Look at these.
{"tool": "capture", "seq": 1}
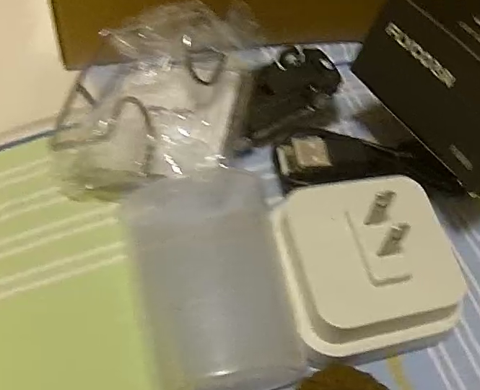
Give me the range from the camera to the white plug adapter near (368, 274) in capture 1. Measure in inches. 6.7 inches.
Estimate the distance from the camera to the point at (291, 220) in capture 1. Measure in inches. 7.2 inches.
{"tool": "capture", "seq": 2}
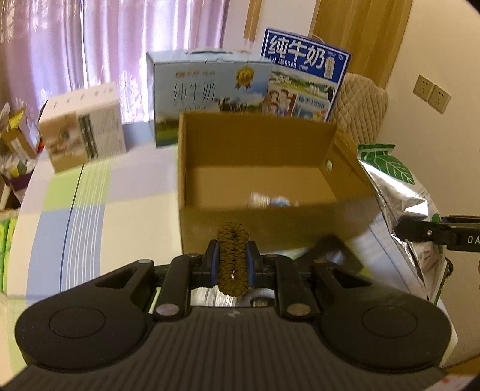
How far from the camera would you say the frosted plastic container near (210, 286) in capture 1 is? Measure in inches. 7.0 inches.
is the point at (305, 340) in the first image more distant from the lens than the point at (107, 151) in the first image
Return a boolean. False
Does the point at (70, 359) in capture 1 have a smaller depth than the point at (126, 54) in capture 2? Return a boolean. True
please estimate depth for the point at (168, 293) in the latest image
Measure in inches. 2.7 inches.
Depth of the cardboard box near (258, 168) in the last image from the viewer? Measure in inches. 19.1 inches.
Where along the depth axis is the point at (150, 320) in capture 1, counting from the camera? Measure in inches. 7.0 inches.
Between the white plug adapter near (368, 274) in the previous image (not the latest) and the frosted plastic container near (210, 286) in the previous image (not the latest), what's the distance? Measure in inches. 2.1 inches.
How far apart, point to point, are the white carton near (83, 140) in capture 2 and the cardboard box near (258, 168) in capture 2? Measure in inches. 15.1 inches.
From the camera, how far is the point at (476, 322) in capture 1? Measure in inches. 7.6 inches.
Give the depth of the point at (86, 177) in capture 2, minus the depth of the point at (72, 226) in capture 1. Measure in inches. 7.3 inches.
